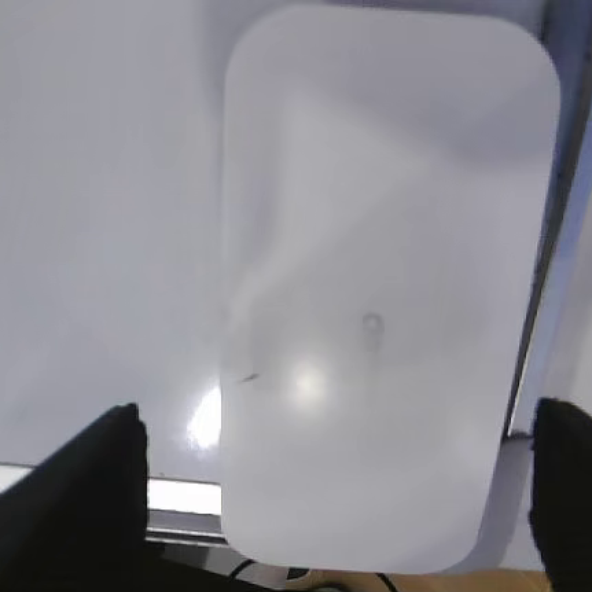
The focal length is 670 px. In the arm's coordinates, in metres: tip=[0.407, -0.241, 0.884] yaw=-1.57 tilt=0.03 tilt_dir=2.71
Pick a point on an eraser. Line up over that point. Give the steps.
Eraser: at (381, 274)
Going straight down, the gripper lands at: (336, 377)
Offset right in the picture ~ 0.009 m
Offset up in the picture ~ 0.023 m
Picture right, in the arm's axes = (cos(yaw), sin(yaw)) = (cos(-1.57), sin(-1.57)) = (0.001, -1.000)
Picture up, in the arm's axes = (-sin(yaw), cos(yaw)) = (1.000, 0.001)
Move = offset right * picture right + offset up * picture up = 0.009 * (0.001, -1.000) + 0.023 * (1.000, 0.001) = (0.023, -0.009) m
Goal = tip + move = (0.407, -0.241) + (0.023, -0.009) = (0.430, -0.250) m
Distance to move = sqrt(0.023**2 + (-0.009)**2) = 0.025 m
Lined up to begin with (within 0.02 m)? 0.025 >= 0.02, so no
